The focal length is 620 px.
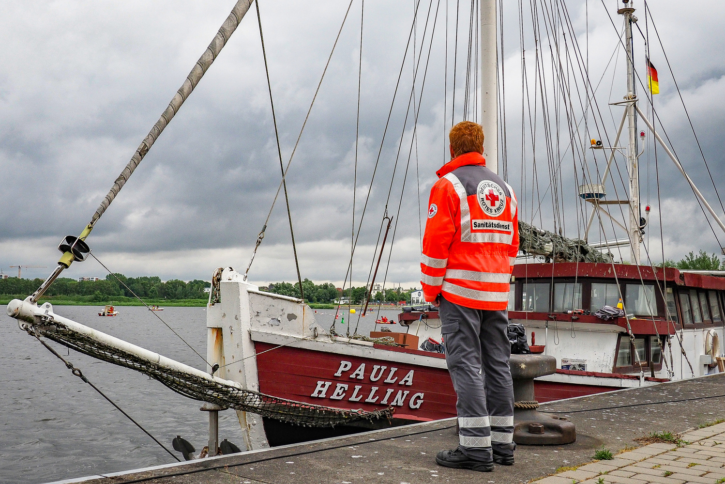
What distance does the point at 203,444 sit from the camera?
14.2 m

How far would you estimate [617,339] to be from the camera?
10.1 meters

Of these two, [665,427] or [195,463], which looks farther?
[665,427]

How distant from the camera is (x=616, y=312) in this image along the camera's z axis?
993 cm

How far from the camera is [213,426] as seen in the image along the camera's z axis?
258 inches

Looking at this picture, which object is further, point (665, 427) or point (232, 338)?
point (232, 338)

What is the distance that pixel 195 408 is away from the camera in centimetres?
2014

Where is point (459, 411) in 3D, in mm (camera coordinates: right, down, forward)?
(620, 1083, 3958)

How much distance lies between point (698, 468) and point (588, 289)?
7179 mm

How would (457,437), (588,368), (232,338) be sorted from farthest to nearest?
(588,368) > (232,338) > (457,437)

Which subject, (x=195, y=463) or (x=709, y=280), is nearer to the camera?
(x=195, y=463)

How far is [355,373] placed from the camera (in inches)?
310

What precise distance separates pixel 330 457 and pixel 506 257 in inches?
69.7

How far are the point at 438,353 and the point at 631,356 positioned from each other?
4.21m

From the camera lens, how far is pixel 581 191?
776 inches

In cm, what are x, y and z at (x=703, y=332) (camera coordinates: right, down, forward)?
(713, 189, 1298)

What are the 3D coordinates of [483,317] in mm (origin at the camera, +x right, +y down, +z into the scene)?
(806, 504, 4131)

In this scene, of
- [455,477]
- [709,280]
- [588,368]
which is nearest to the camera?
[455,477]

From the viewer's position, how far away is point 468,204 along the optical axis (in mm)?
4019

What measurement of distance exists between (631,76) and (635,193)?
143 inches

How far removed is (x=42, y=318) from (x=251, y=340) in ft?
9.65

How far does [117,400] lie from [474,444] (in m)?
19.3

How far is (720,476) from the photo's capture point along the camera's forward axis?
3.66 metres
